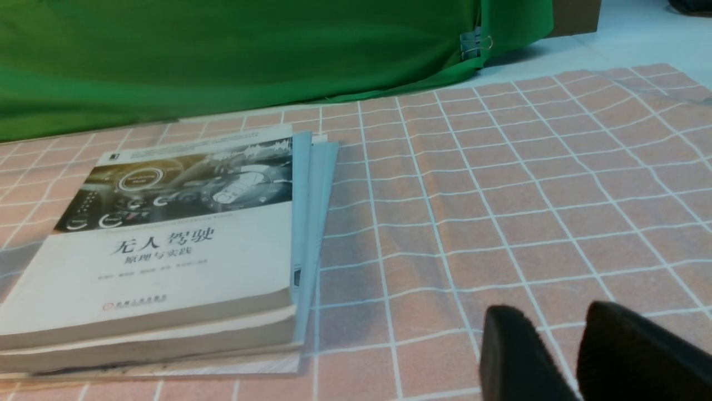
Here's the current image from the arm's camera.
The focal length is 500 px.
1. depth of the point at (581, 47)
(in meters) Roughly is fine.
roughly 0.57 m
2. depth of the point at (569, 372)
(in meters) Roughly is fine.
roughly 0.27 m
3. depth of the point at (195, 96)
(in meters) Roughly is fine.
roughly 0.59 m
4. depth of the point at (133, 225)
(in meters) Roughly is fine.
roughly 0.37 m
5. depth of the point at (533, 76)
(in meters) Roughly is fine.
roughly 0.54 m
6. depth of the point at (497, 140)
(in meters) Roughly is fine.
roughly 0.46 m
